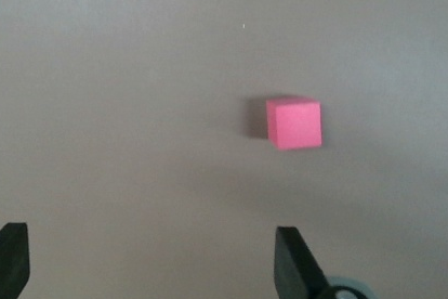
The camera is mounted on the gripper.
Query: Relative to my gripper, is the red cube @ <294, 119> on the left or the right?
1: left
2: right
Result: 2: right
